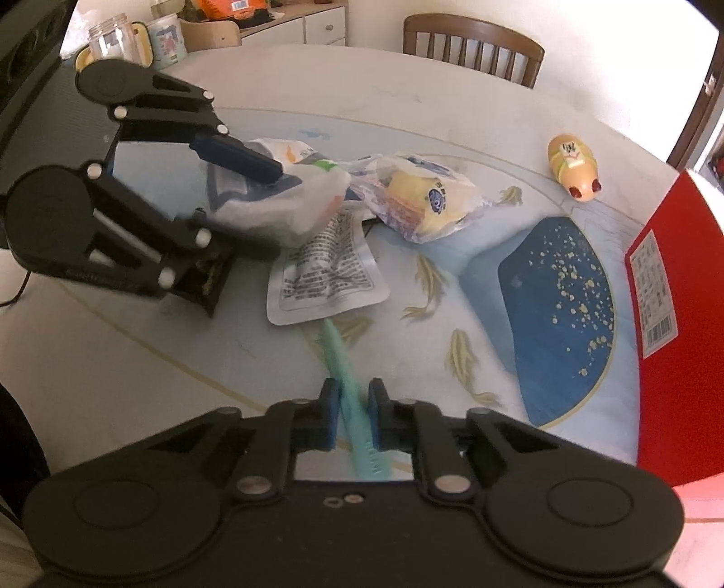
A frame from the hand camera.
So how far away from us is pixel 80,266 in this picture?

9.7 cm

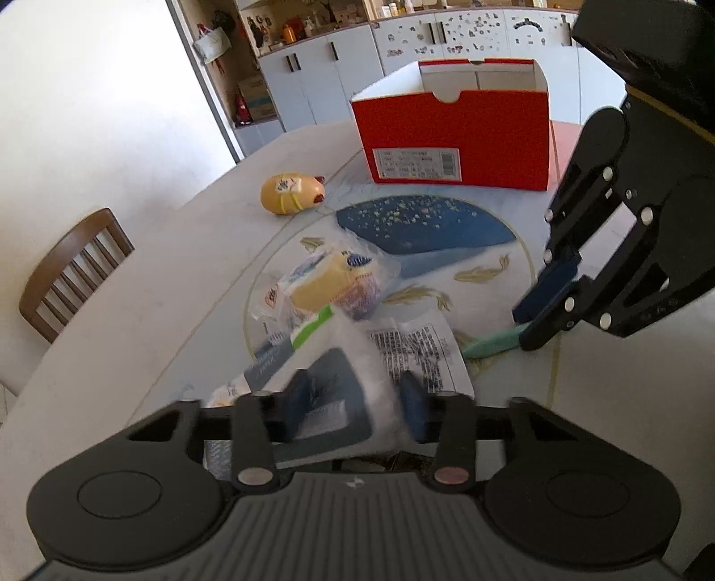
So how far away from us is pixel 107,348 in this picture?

31.2 cm

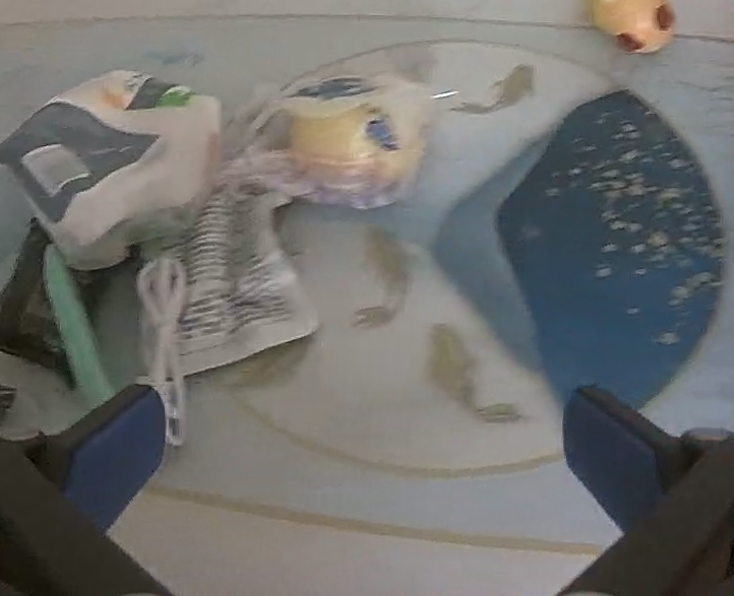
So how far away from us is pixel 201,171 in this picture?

29.9 cm

